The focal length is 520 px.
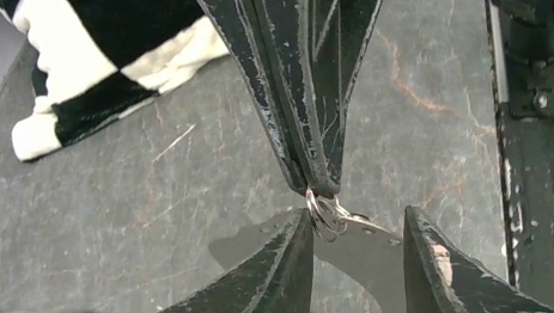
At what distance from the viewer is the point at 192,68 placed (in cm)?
71.7

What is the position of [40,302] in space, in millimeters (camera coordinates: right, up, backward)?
(-250, -157, -601)

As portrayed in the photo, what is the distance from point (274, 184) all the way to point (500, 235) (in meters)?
0.25

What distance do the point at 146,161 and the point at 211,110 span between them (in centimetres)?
10.1

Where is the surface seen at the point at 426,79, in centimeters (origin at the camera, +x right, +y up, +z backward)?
(18.1, 9.4, -60.6)

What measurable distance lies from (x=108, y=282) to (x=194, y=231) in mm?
103

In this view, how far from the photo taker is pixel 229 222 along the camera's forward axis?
0.58m

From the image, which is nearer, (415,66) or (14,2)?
(415,66)

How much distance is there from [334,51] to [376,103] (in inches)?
18.43

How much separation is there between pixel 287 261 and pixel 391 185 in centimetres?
45.4

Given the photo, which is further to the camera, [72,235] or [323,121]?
[72,235]

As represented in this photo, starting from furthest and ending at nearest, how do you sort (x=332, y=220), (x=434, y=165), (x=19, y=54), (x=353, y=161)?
(x=19, y=54) → (x=353, y=161) → (x=434, y=165) → (x=332, y=220)

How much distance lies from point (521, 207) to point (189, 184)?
1.212ft

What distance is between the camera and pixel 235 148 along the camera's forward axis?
2.087ft

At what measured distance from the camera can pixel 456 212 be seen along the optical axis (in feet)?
1.65

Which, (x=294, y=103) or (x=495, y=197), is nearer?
(x=294, y=103)

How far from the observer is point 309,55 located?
130 mm

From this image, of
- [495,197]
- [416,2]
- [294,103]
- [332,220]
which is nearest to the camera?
[294,103]

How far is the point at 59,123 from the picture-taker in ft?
2.35

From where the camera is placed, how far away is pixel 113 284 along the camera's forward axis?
58.4cm

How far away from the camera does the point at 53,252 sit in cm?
63.2

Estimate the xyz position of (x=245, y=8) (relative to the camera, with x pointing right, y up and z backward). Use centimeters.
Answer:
(-0.7, 3.6, -12.8)

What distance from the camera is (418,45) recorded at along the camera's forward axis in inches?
25.16
